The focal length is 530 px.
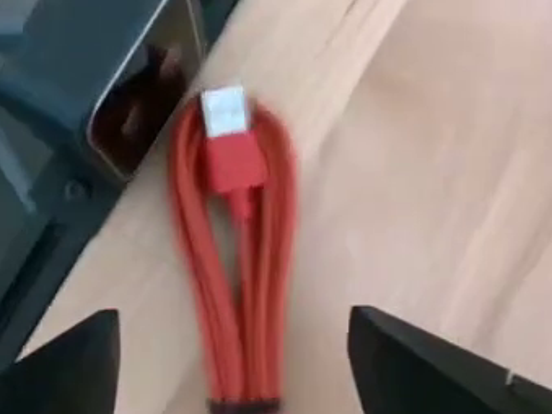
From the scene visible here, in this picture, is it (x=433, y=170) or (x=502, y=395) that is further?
(x=433, y=170)

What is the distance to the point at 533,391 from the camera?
73 millimetres

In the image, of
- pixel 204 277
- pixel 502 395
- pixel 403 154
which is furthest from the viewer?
pixel 403 154

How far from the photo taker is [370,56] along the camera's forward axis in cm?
17.0

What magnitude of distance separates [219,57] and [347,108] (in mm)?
42

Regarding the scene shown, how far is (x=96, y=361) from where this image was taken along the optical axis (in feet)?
0.260

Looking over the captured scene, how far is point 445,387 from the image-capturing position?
75 millimetres

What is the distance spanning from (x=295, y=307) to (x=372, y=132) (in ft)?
0.188

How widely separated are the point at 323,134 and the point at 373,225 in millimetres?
31

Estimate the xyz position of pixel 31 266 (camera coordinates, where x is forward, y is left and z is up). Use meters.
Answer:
(0.148, 0.074, -0.018)

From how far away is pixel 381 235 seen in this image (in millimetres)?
161

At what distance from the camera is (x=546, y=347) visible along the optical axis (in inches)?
6.31

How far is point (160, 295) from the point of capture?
15.1cm

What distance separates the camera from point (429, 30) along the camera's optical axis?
0.173 m

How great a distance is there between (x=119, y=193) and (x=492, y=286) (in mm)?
112

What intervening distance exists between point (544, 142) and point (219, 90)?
9.8cm

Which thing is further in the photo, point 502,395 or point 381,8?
point 381,8

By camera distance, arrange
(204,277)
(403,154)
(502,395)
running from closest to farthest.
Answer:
(502,395)
(204,277)
(403,154)

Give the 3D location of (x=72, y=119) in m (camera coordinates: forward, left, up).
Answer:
(0.106, 0.043, 0.019)

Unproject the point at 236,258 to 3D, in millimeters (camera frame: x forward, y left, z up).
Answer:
(150, 12, -15)

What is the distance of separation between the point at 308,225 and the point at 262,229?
0.017 m

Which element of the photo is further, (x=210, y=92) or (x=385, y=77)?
(x=385, y=77)

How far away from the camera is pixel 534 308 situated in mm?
162
